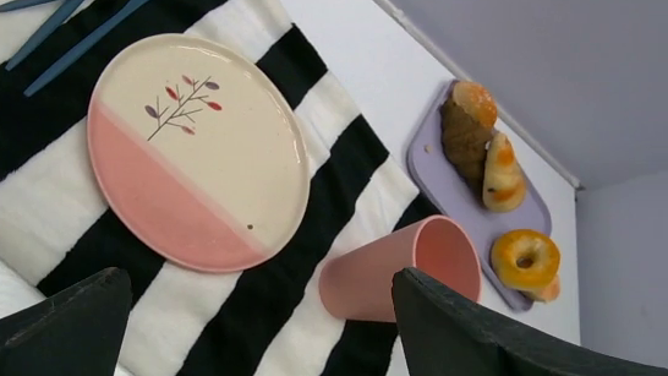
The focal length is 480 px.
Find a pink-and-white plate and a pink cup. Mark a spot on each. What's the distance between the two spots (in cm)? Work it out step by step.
Pink-and-white plate: at (198, 152), depth ≈ 40.2 cm
Pink cup: at (432, 244), depth ≈ 41.4 cm
Difference in the image plane ≈ 21.5 cm
Depth difference = 41.4 - 40.2 = 1.2 cm
Total distance = √(difference in the image plane² + depth difference²) = √(21.5² + 1.2²) = 21.5 cm
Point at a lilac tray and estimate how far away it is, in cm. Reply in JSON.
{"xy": [436, 175], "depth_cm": 61.9}
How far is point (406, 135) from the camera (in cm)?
60.6
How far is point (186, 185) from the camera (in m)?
0.388
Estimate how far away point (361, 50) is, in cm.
58.6
